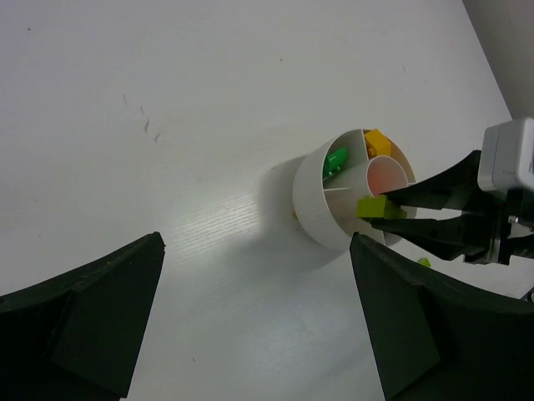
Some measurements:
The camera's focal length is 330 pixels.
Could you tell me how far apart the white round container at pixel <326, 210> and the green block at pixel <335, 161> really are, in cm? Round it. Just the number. 8
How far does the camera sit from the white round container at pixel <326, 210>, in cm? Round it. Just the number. 36
